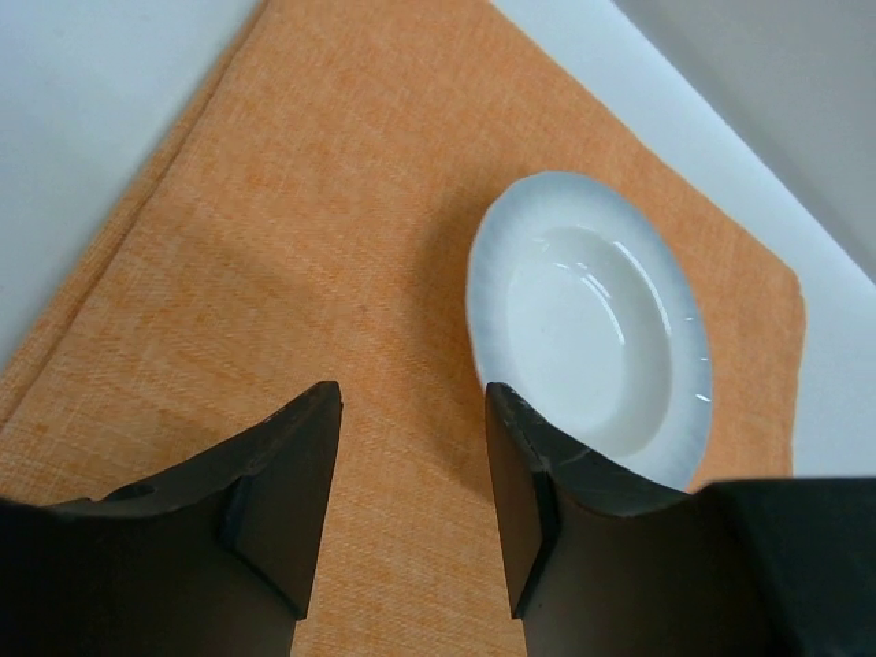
Give me the side offset to the placemat at [290, 249], measured from the fingertips. -> Left: 2.2 inches.
so is the plate at [585, 320] left of the tool tip or what
Write 1 for yes and 0 for no. -> 0
Measured only along the gripper's pointing direction, how far away from the fingertips is the placemat at [290, 249]? -> 3.3 inches.
